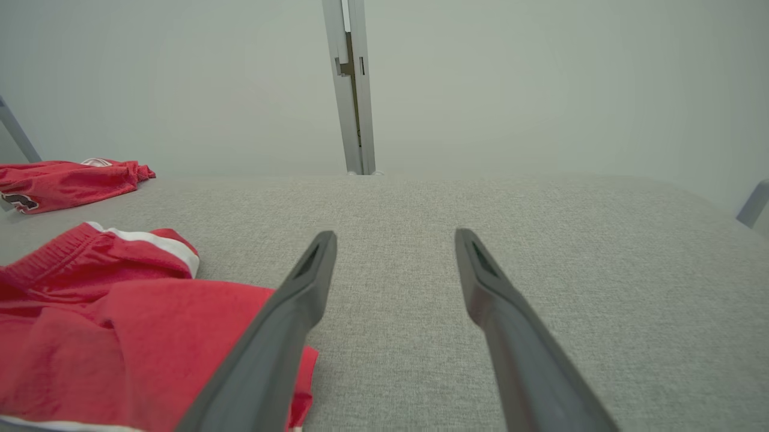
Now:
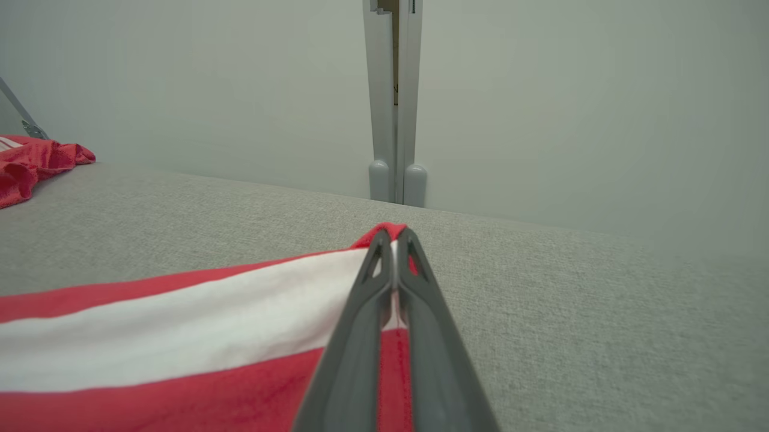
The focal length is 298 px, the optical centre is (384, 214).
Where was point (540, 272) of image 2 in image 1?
[452, 177]
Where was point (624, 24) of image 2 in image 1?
[493, 62]
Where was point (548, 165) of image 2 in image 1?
[472, 153]
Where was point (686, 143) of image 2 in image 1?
[550, 125]
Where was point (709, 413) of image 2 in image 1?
[521, 203]
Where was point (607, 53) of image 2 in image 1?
[488, 79]
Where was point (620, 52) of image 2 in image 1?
[495, 77]
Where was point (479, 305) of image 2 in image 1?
[421, 187]
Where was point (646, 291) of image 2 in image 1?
[503, 177]
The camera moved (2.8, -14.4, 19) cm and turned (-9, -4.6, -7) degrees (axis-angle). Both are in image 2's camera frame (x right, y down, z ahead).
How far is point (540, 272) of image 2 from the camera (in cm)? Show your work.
In image 1: (452, 177)
Lens distortion: small
Without the rotation = (452, 177) rotated by (9, 4.6, 7) degrees = (487, 137)
Shift in y = 137 − 272 = -135 px
Pixels from centre = 137 − 214 = -77 px
Depth = (focal length × move down − pixels from centre × move ahead) / shift = (298 × (-14.4) − (-77) × 19) / (-135) = (-4291.2 − (-1463)) / (-135) = -2828.2 / (-135) = 20.9 cm
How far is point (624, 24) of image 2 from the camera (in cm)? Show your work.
In image 1: (493, 62)
Lens distortion: too large to triangulate
Depth by eye ≈ 33.0 cm
